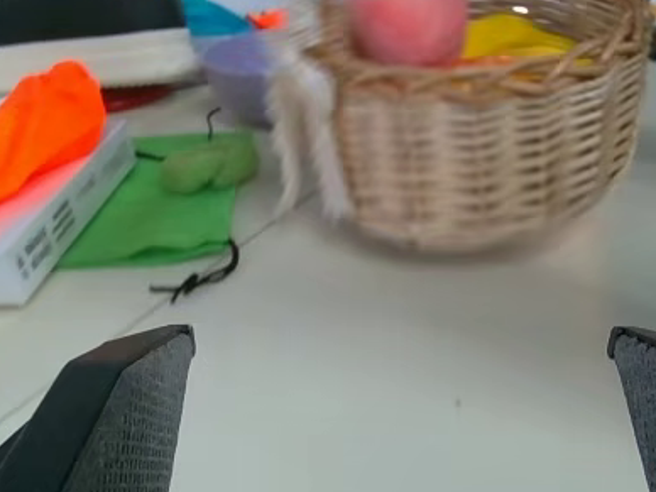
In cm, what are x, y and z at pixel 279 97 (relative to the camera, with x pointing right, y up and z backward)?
(-2.5, 7.7, -35.5)

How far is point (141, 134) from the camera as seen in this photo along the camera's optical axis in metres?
0.578

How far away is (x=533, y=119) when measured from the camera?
1.036ft

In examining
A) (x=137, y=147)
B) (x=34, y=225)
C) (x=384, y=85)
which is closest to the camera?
(x=384, y=85)

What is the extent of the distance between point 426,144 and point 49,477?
283 mm

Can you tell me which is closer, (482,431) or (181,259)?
(482,431)

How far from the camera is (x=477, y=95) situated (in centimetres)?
30.9

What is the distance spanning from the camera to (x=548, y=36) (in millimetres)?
440

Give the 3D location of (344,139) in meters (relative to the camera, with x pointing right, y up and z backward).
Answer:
(0.008, 0.053, -0.341)

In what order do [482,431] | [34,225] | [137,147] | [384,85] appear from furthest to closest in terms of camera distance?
[137,147]
[34,225]
[384,85]
[482,431]

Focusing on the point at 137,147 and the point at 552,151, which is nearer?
the point at 552,151

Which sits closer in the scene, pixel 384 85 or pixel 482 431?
pixel 482 431

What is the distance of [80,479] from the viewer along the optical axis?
63 millimetres

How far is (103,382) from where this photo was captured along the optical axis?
0.073 meters

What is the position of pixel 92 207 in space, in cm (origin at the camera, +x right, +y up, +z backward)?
(-15.4, 2.5, -44.3)

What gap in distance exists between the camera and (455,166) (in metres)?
0.328

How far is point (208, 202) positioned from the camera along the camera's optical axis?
454 millimetres

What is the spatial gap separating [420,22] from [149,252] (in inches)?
8.01

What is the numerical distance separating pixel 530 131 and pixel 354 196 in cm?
9.5

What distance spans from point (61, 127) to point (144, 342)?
0.380 m

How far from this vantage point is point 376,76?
31.8 centimetres

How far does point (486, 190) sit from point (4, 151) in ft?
0.932

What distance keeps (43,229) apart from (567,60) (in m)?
0.295
